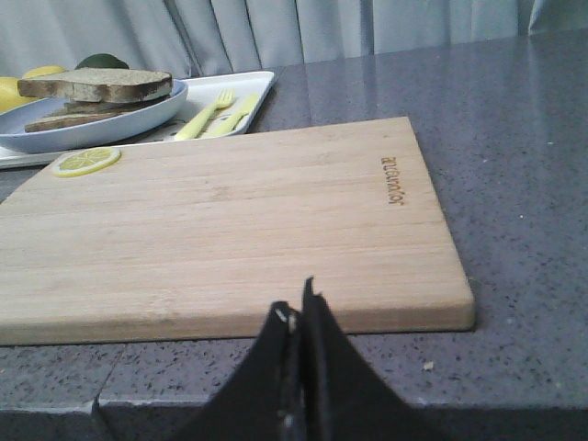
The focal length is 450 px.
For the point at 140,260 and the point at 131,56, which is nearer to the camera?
the point at 140,260

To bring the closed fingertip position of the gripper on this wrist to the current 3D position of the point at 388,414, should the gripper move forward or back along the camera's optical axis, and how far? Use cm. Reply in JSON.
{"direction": "back", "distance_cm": 5.0}

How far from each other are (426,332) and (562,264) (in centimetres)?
8.4

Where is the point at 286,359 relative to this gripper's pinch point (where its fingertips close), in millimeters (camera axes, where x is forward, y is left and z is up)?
(-32, 4, 4)

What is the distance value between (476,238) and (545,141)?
0.496ft

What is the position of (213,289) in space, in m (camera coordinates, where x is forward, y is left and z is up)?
(0.225, 0.038, -0.040)

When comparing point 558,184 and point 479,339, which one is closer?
point 479,339

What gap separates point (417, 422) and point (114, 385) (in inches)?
6.75

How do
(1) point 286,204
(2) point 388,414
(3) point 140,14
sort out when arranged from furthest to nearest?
(3) point 140,14 > (1) point 286,204 > (2) point 388,414

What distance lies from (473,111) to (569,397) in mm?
325

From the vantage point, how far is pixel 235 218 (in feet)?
0.934

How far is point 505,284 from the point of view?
22.2cm

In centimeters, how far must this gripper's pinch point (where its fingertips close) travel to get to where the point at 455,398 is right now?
9.0

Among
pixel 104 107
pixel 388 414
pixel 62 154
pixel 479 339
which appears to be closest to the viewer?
pixel 388 414

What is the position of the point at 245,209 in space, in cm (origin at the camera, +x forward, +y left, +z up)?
(29.3, 2.9, 0.1)

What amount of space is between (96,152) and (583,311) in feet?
1.290

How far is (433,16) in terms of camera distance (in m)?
0.688

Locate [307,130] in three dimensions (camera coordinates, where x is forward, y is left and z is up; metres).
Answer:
(0.406, -0.015, 0.072)

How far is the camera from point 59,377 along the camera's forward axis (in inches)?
8.21

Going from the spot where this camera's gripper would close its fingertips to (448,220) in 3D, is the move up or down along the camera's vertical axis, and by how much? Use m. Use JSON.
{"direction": "up", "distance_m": 0.025}

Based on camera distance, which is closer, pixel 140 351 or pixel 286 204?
pixel 140 351

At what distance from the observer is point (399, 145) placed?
346 millimetres

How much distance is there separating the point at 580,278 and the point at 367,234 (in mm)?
102

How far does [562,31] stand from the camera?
0.678 meters

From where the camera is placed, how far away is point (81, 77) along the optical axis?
502 mm

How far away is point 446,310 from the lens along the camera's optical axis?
195 mm

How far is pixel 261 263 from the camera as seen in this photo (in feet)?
0.784
